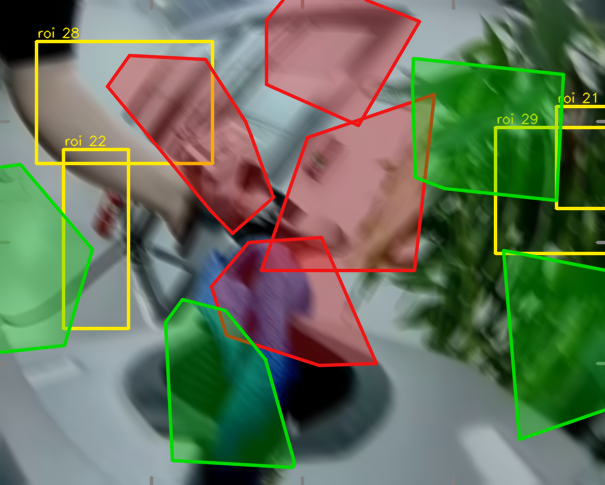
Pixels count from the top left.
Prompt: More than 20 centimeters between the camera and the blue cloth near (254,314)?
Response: No

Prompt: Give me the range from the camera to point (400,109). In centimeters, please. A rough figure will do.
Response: 69

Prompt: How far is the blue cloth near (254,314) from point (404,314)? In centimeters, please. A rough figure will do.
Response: 66

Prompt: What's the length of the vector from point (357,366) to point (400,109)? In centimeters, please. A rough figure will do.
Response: 95

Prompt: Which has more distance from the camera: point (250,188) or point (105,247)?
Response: point (105,247)

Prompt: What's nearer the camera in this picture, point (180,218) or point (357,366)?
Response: point (357,366)

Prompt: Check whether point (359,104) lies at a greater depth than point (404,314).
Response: Yes

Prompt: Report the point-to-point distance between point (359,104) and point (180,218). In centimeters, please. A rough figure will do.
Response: 92

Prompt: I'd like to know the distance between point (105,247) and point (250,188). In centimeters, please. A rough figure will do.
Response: 182

